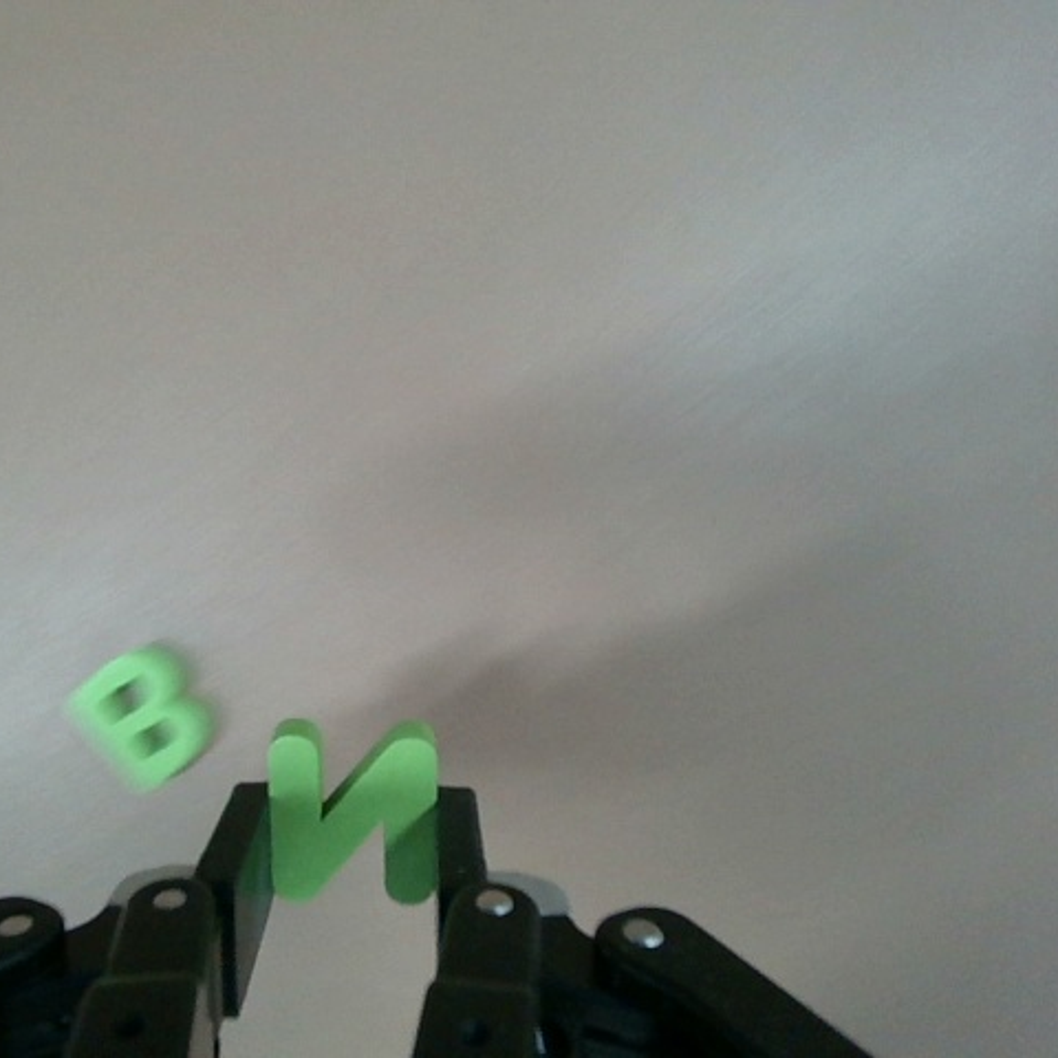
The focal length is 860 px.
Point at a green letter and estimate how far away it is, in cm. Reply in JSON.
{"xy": [391, 792], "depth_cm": 14.7}
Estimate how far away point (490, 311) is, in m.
0.210
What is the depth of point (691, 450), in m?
0.208
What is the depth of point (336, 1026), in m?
0.212
